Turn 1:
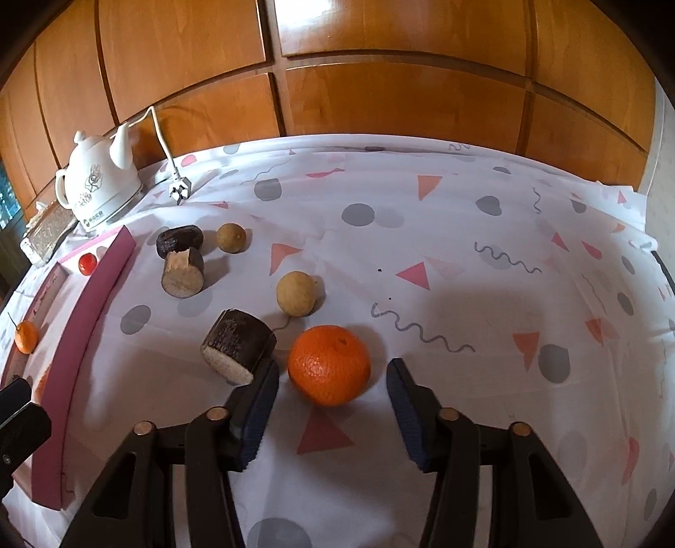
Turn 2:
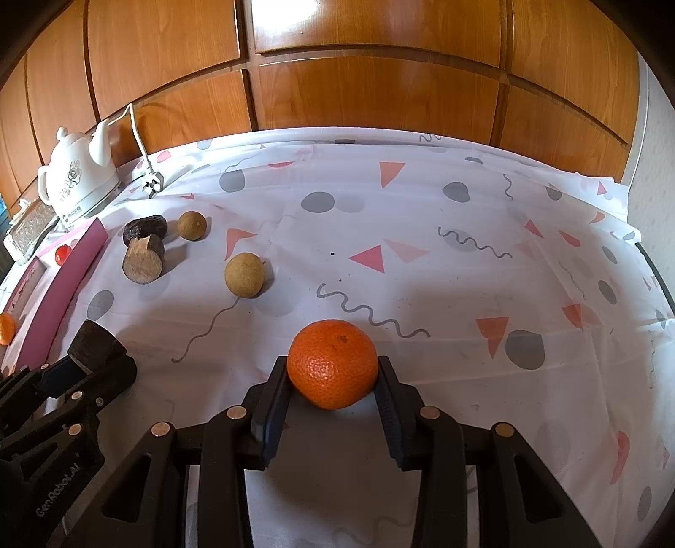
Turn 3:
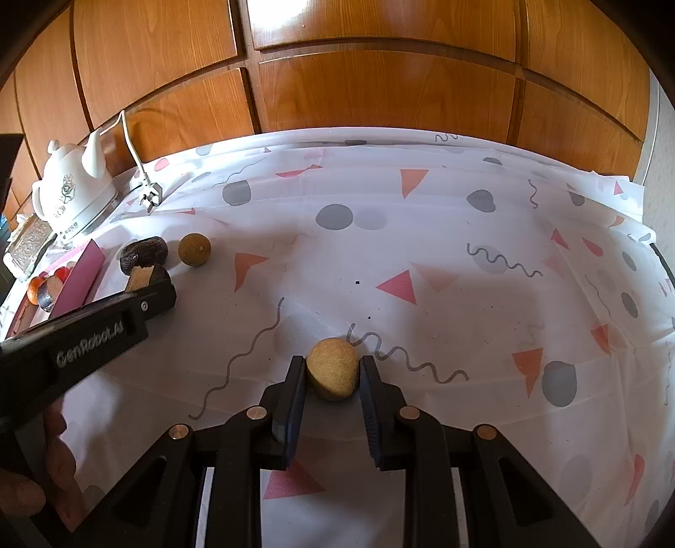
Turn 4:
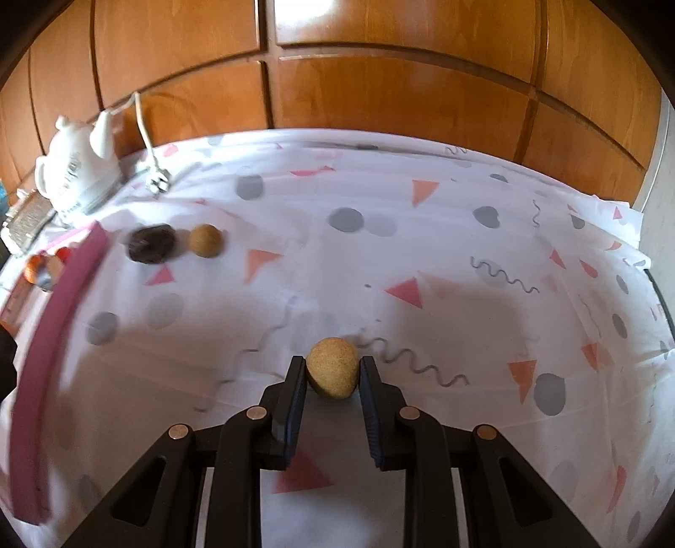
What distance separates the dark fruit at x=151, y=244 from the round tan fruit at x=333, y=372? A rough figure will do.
0.16 metres
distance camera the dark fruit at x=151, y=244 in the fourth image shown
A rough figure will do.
0.16 metres
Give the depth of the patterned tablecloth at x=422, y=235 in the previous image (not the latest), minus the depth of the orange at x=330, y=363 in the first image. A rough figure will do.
0.08 metres
